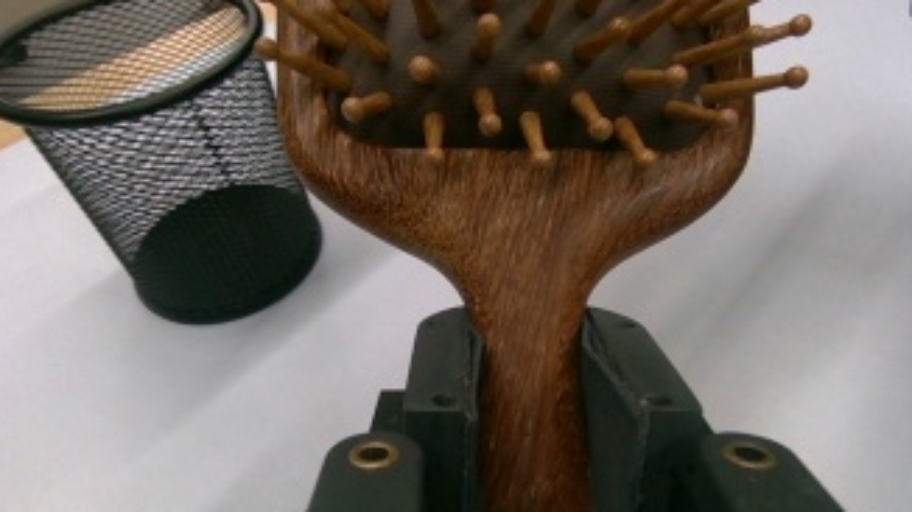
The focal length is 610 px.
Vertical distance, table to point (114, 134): 3.5 inches
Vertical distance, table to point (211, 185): 2.4 inches
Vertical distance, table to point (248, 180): 2.2 inches
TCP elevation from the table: 3.5 inches
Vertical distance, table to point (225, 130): 3.0 inches
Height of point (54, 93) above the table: 3.2 inches
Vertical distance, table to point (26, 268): 0.0 inches
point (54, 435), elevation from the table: 0.0 inches
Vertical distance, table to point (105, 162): 3.1 inches
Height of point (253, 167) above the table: 2.3 inches
